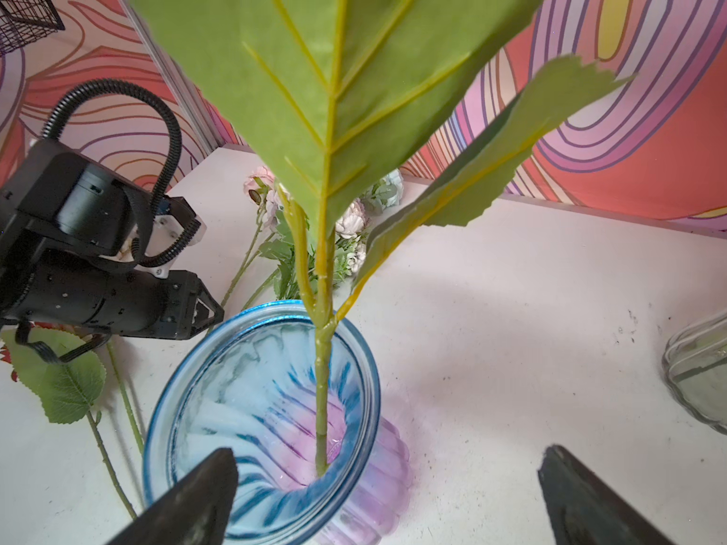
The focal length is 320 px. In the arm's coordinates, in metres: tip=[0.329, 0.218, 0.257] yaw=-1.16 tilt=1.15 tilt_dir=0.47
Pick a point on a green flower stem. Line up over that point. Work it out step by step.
Green flower stem: pixel (92, 424)
Where the gripper would land: (418, 526)
Error right in the image ≈ -0.360 m
Error up in the image ≈ 0.092 m
Image right, in the arm's axes = (cos(yaw), sin(yaw)) = (cos(-1.16), sin(-1.16)) = (0.399, -0.917)
Image up, in the arm's axes = (-sin(yaw), cos(yaw)) = (0.917, 0.399)
Move = error right × image right + error up × image up = -0.360 × (0.399, -0.917) + 0.092 × (0.917, 0.399) = (-0.059, 0.367) m
Goal = tip + move = (0.329, 0.218) + (-0.059, 0.367) = (0.270, 0.585) m
Distance to move = √((-0.059)² + 0.367²) = 0.372 m
Lined up already (within 0.02 m)? 0.372 ≥ 0.02, so no
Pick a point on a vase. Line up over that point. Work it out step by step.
Vase: pixel (237, 398)
Where the gripper would land: (418, 526)
Error right in the image ≈ -0.083 m
Error up in the image ≈ 0.040 m
Image right, in the arm's axes = (cos(yaw), sin(yaw)) = (cos(-1.16), sin(-1.16)) = (0.399, -0.917)
Image up, in the arm's axes = (-sin(yaw), cos(yaw)) = (0.917, 0.399)
Move = error right × image right + error up × image up = -0.083 × (0.399, -0.917) + 0.040 × (0.917, 0.399) = (0.004, 0.092) m
Goal = tip + move = (0.329, 0.218) + (0.004, 0.092) = (0.333, 0.310) m
Distance to move = √(0.004² + 0.092²) = 0.092 m
Lined up already (within 0.02 m)? 0.092 ≥ 0.02, so no
